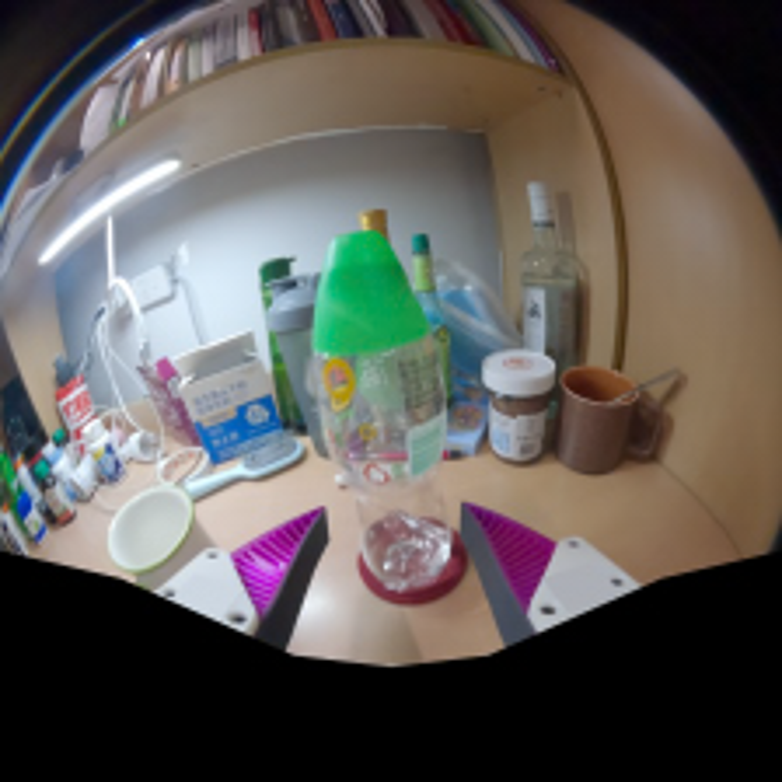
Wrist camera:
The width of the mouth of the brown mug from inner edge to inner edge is 0.10 meters.
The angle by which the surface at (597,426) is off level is 86°.
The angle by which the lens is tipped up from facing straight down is 65°.
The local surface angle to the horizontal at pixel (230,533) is 0°.
